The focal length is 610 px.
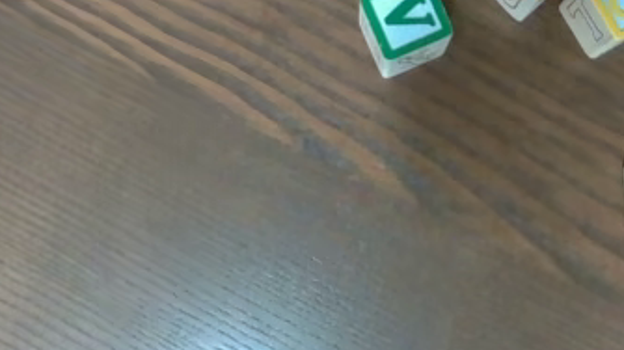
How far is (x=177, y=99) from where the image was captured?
28.6cm

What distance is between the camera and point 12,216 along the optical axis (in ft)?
0.94

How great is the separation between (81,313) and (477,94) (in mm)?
208

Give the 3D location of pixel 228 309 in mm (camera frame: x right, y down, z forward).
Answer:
(-38, 62, 275)

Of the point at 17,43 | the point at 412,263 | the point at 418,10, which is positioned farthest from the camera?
the point at 17,43

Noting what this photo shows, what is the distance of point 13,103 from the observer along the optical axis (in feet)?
0.96

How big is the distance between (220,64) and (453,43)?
10.7 cm

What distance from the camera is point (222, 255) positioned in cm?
27.8

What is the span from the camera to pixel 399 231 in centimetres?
27.2

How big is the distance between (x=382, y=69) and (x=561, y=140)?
87mm

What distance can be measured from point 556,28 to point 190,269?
0.652 feet

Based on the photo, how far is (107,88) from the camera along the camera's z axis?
0.29 meters

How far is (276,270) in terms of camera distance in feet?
0.90

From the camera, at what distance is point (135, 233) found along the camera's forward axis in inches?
11.10

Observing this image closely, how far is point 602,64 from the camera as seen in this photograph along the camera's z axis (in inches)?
10.66

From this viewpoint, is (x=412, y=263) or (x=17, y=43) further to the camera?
(x=17, y=43)

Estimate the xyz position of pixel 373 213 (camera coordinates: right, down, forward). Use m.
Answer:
(0.028, 0.018, 0.274)

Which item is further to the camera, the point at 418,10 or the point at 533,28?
the point at 533,28

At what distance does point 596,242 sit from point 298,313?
0.14 m

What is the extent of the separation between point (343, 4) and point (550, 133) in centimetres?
11.1

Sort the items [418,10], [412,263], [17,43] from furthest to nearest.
[17,43] > [412,263] > [418,10]

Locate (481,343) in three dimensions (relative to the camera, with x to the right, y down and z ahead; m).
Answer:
(0.076, 0.076, 0.265)
